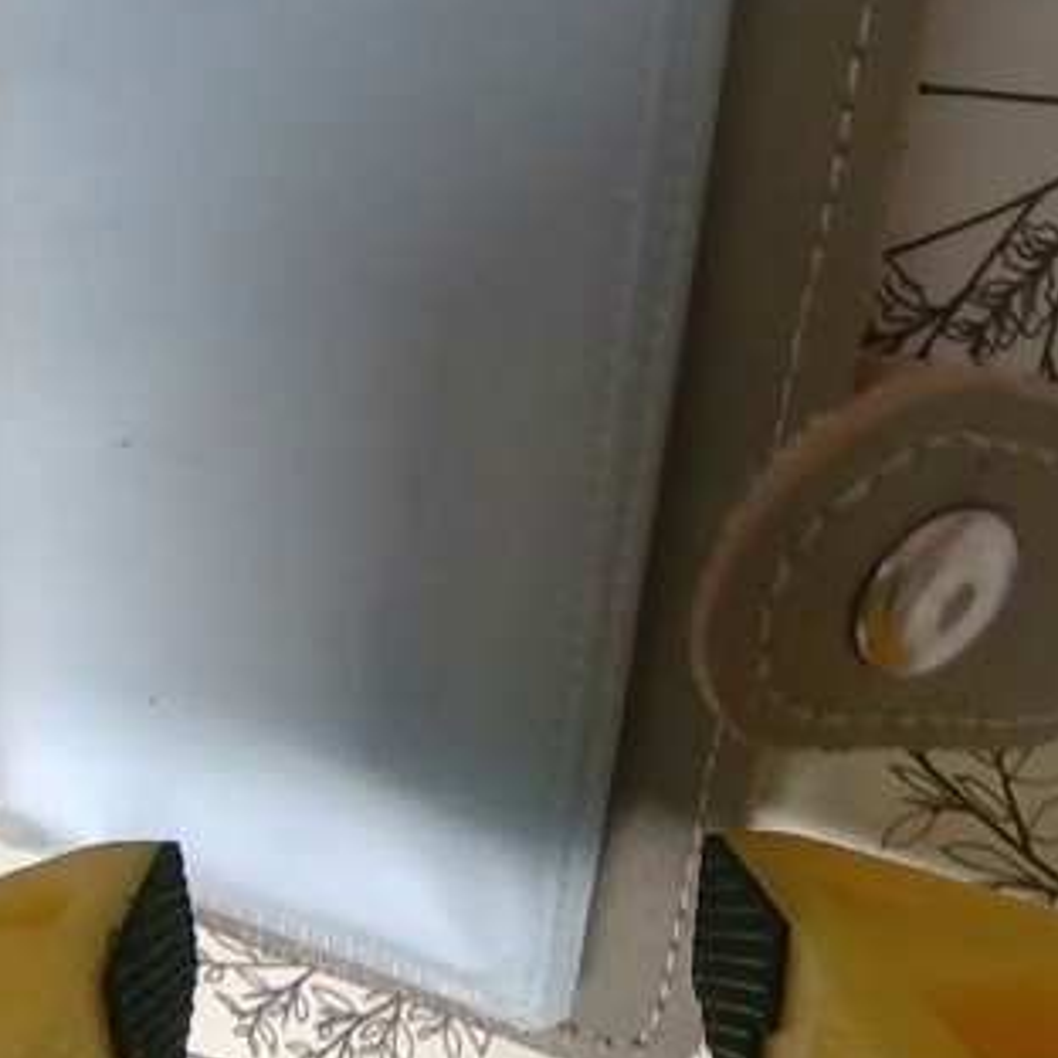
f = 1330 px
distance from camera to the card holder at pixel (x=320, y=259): 9 cm.
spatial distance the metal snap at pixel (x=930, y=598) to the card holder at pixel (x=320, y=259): 5 cm.
